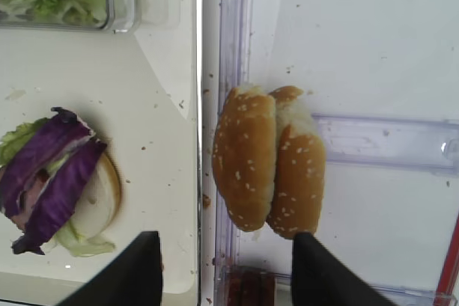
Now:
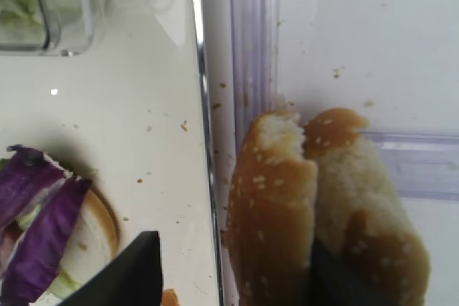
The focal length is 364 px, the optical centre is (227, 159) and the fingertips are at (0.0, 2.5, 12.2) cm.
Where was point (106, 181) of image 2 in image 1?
[117, 148]
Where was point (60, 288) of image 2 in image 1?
[67, 237]
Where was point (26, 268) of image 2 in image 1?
[50, 205]
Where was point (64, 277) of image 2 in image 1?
[71, 229]
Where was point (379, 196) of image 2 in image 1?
[301, 121]
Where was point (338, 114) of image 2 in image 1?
[285, 88]
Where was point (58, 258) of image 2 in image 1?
[75, 199]
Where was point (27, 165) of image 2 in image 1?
[64, 122]
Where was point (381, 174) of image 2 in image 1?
[305, 116]
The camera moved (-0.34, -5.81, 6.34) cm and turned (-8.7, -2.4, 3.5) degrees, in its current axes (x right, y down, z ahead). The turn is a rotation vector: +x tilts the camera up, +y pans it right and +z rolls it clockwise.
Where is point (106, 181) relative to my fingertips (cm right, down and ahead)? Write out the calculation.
Match in image 1: (117, 148)
Lens distortion: small
Corrected for the turn = (117, 148) rotated by (8.7, 2.4, -3.5) degrees = (130, 99)
Parallax in y = 99 − 181 = -82 px
Pixels from centre = 99 − 159 = -60 px
Depth = (focal length × move down − pixels from centre × move ahead) ÷ parallax = (364 × (-5.81) − (-60) × 6.34) ÷ (-82) = (-2114.84 − (-380.4)) ÷ (-82) = -1734.44 ÷ (-82) = 21.2 cm
Right of the camera = (x − centre x) × depth ÷ focal length = (106 − 227) × 21.2 ÷ 364 = -7.0 cm
Down from the camera = (y − centre y) × depth ÷ focal length = (181 − 159) × 21.2 ÷ 364 = 1.3 cm
Offset = (right, down, depth) − fingertips = (-7.0, 1.3, 21.2) − (0.0, 2.5, 12.2) = (-7.0, -1.2, 9.0) cm
Between the fingers? no
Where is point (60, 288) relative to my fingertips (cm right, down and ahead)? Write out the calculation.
Match in image 1: (67, 237)
Lens distortion: small
Corrected for the turn = (67, 237) rotated by (8.7, 2.4, -3.5) degrees = (91, 189)
Parallax in y = 189 − 288 = -99 px
Pixels from centre = 189 − 159 = 30 px
Depth = (focal length × move down − pixels from centre × move ahead) ÷ parallax = (364 × (-5.81) − 30 × 6.34) ÷ (-99) = (-2114.84 − 190.2) ÷ (-99) = -2305.04 ÷ (-99) = 23.3 cm
Right of the camera ≈ -10.5 cm
Down from the camera ≈ 8.1 cm
Offset = (right, down, depth) − fingertips = (-10.5, 8.1, 23.3) − (0.0, 2.5, 12.2) = (-10.5, 5.6, 11.1) cm
Between the fingers? no
